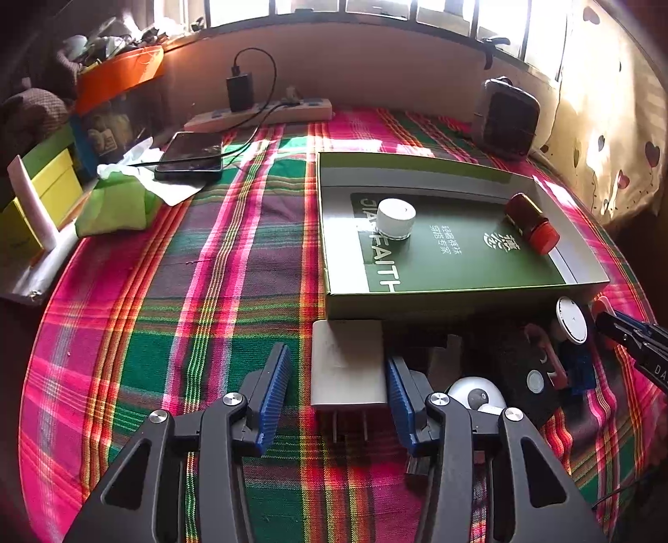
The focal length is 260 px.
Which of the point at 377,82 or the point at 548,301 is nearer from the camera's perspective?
the point at 548,301

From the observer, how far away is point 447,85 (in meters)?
0.391

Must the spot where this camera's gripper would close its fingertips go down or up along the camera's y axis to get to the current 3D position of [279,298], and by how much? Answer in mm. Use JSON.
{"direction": "up", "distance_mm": 26}

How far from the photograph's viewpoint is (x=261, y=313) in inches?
5.61

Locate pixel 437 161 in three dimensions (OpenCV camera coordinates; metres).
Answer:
(0.096, -0.112, 0.204)

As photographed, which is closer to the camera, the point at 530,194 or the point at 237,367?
the point at 237,367

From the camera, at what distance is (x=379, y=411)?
111mm

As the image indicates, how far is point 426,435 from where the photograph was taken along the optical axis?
65 millimetres

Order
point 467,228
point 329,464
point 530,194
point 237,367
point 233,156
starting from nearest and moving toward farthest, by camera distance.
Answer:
point 329,464 < point 237,367 < point 467,228 < point 530,194 < point 233,156

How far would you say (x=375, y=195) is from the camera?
215 millimetres

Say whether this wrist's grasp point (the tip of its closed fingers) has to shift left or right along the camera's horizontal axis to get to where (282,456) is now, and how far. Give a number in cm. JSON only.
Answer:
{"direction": "left", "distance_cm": 2.3}

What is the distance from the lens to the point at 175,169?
0.677 feet

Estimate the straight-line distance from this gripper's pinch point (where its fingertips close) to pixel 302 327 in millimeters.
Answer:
21

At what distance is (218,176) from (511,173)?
0.311 metres

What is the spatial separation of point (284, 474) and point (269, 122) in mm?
446

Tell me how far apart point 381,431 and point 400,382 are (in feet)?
0.122

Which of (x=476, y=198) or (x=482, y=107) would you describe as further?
(x=482, y=107)

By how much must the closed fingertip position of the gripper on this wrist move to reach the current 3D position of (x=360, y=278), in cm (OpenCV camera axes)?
(1.7, -3.8, 2.6)

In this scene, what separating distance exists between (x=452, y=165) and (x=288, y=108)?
0.289 metres

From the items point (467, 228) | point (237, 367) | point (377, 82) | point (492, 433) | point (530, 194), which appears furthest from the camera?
point (377, 82)

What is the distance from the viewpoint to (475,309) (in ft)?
0.399

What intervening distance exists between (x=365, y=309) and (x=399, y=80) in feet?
1.743

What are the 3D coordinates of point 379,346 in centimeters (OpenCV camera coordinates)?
(2.0, 2.7, 11.0)

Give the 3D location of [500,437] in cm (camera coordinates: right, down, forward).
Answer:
(5.2, 4.8, 5.7)

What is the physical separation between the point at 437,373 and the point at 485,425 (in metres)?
0.049

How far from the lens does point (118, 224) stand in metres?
0.172

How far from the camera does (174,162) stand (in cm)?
21.3
